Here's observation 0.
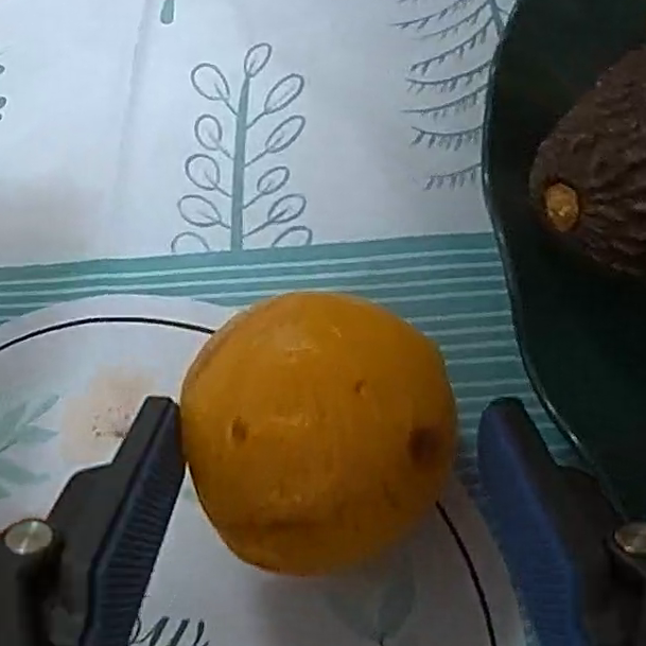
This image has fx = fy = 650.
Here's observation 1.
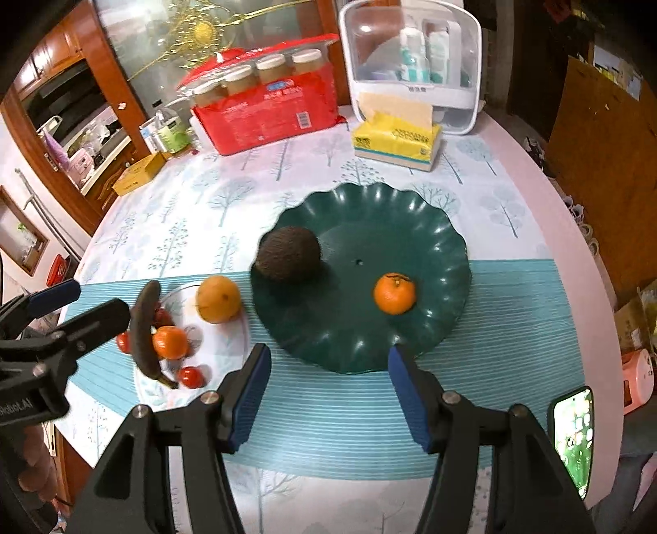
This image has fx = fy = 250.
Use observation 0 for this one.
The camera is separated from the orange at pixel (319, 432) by 10cm.
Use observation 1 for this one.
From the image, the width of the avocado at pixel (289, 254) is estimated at 7cm.
